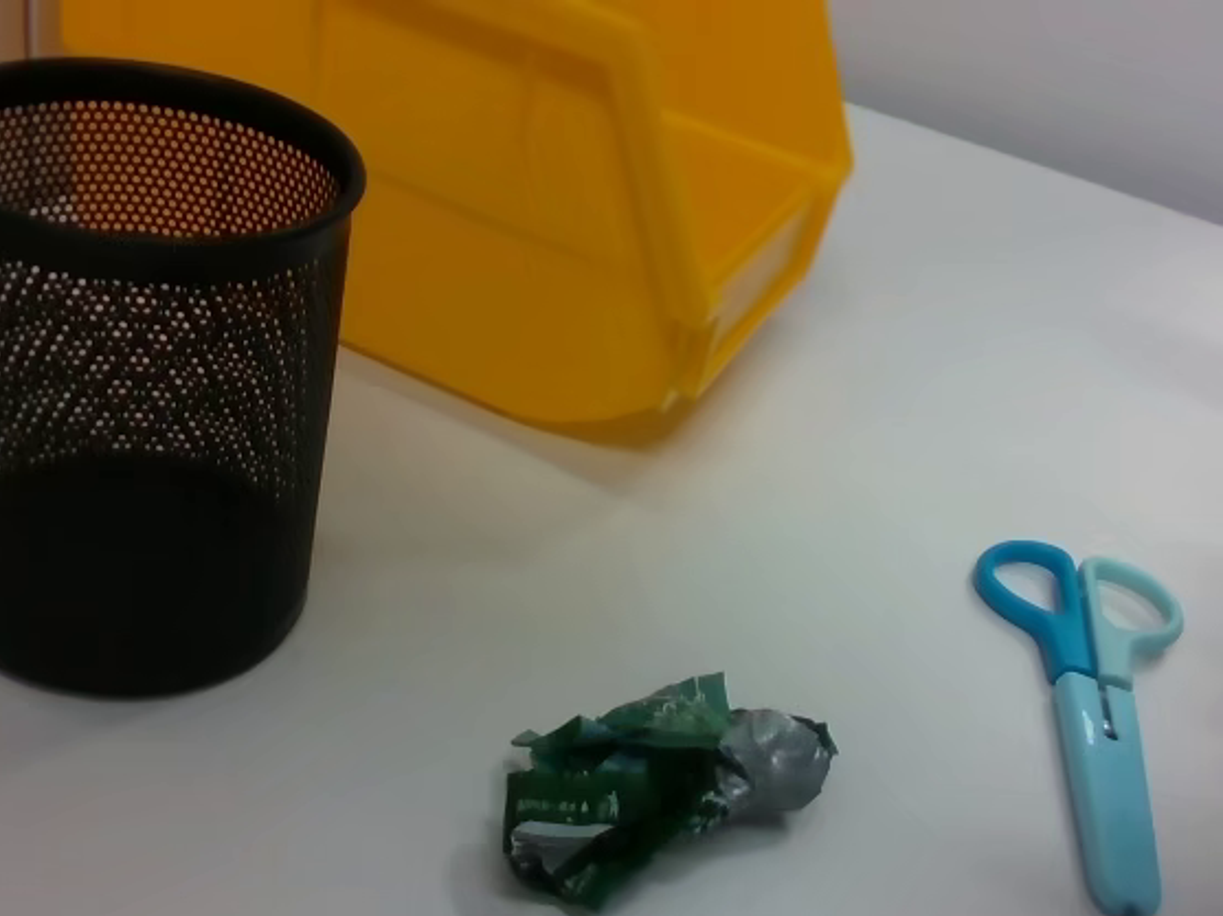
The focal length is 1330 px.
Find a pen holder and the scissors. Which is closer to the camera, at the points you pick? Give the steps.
Pen holder: at (128, 396), depth: about 23.8 cm
Scissors: at (1096, 704), depth: about 32.3 cm
Depths: 23.8 < 32.3
Closer: pen holder
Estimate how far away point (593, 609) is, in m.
0.328
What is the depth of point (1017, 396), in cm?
46.3
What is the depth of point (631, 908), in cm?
25.8
